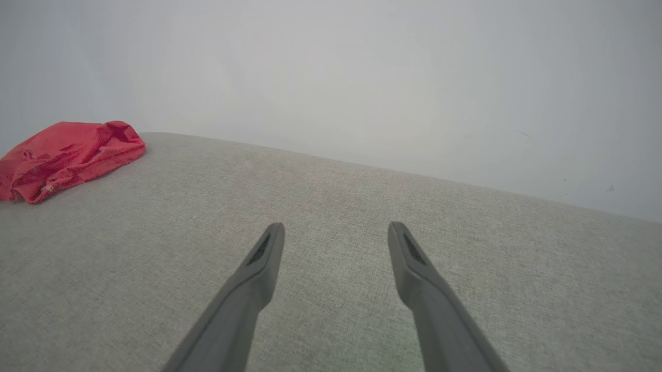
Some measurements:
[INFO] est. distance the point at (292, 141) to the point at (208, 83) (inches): 9.1
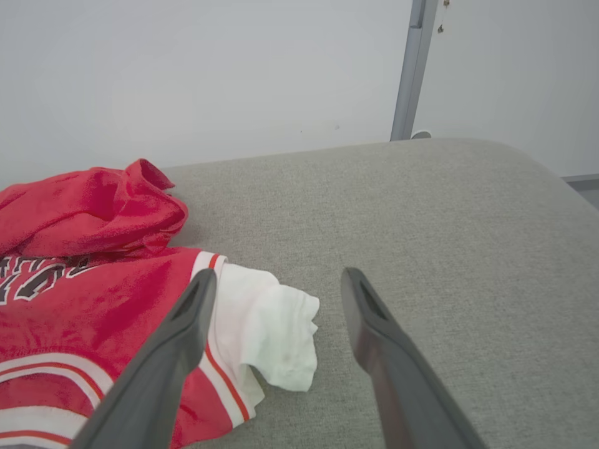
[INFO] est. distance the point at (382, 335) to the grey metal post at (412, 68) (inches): 24.6
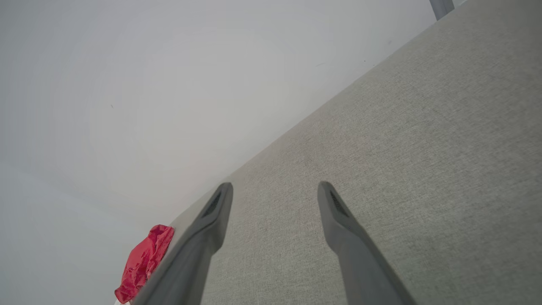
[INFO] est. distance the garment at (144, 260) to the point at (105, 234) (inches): 24.7
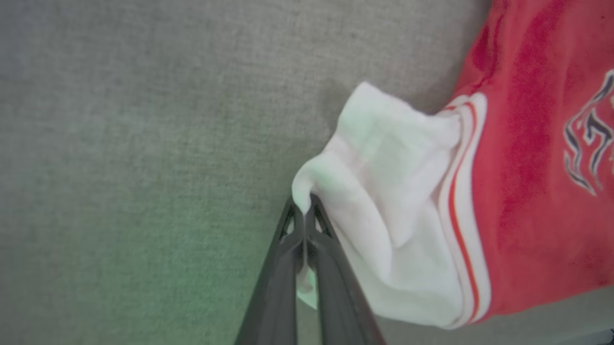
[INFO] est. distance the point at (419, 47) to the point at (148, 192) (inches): 5.5
